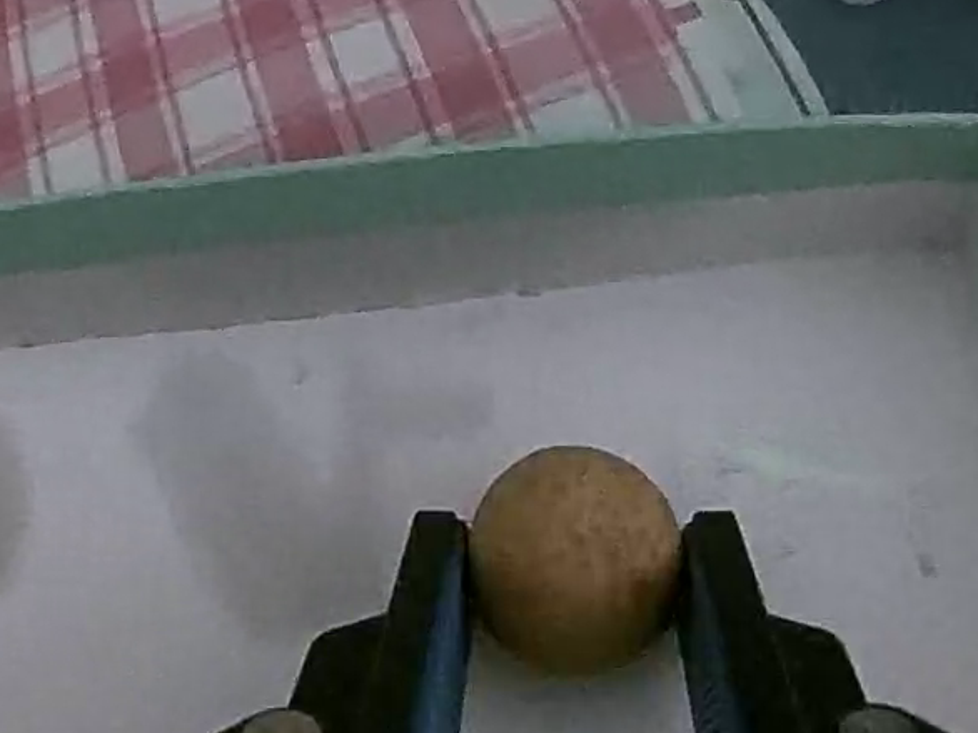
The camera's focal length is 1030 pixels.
**If one arm comes in from the left edge of the photo and another from the right, which arm is nearer to the white tray seen at (850, 336), left or right? Format: JSON**
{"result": "right"}

**If the left half of the photo were blacked out, could you still see the part of the white tray seen at (850, 336)? Format: JSON**
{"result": "yes"}

